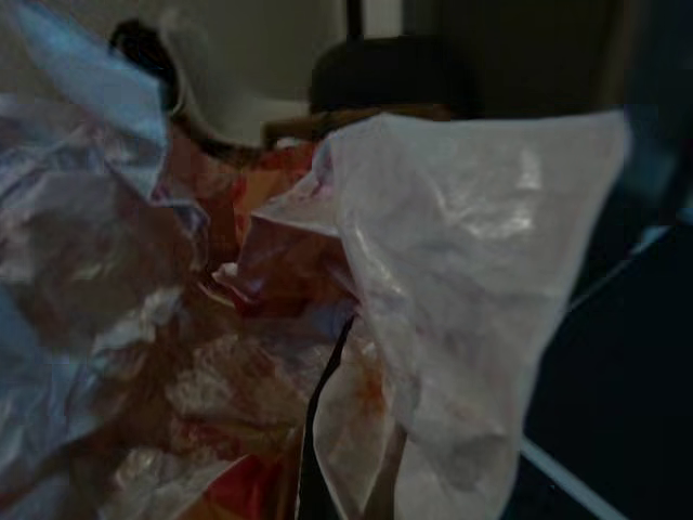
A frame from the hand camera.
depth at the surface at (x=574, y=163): 7.9 centimeters
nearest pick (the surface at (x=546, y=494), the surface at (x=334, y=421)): the surface at (x=334, y=421)
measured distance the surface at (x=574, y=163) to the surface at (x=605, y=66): 100.3 centimeters
